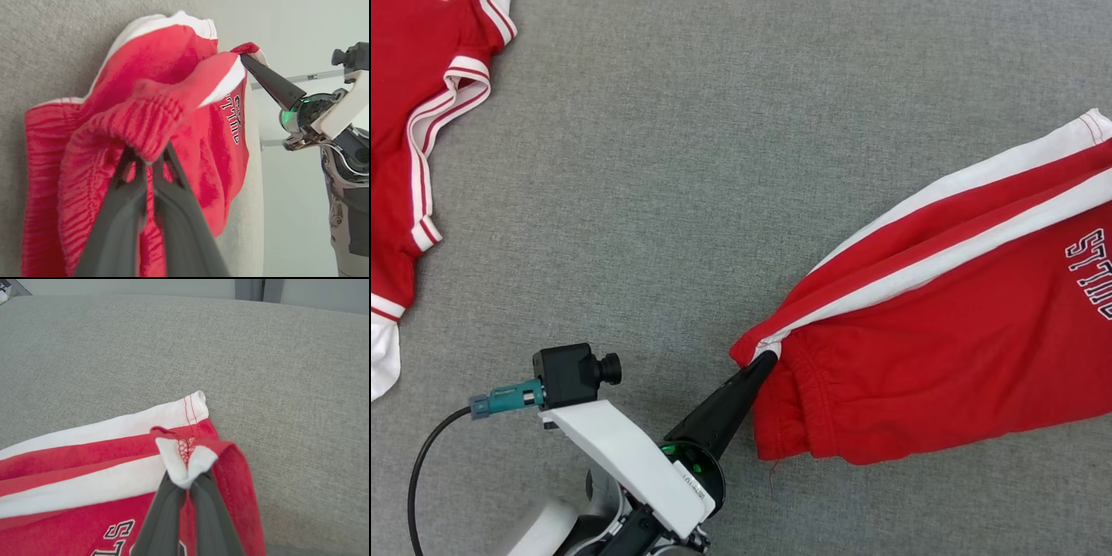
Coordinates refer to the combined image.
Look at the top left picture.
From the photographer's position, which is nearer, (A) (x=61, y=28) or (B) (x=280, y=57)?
(A) (x=61, y=28)

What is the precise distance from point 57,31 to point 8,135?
0.06 m

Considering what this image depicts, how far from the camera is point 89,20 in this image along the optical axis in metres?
0.17

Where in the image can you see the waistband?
[126, 128]

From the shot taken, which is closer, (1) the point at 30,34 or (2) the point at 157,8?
(1) the point at 30,34

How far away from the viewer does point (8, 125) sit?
118 mm

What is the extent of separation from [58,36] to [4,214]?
0.09 metres

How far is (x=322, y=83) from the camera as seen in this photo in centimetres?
127.8

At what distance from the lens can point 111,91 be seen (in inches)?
5.80

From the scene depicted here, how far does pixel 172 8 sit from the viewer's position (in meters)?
0.28

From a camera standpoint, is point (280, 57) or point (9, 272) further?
point (280, 57)

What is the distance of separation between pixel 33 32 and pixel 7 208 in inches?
3.11

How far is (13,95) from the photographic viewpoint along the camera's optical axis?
0.12m

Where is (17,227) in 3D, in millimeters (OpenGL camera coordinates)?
(-71, -38, -124)

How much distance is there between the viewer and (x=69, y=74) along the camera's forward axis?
149mm

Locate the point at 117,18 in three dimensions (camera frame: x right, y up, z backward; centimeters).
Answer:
(-4.6, 8.3, -19.4)

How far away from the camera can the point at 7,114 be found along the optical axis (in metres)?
0.12

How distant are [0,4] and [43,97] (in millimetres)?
44
